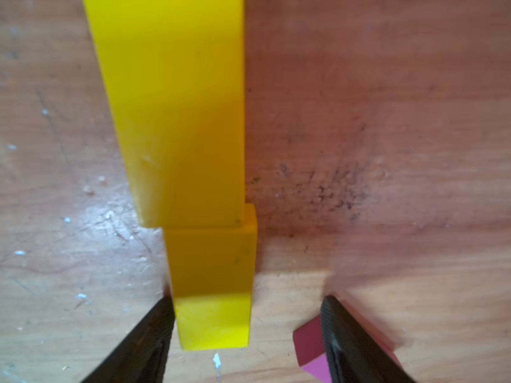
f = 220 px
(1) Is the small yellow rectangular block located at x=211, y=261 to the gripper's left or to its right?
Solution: left
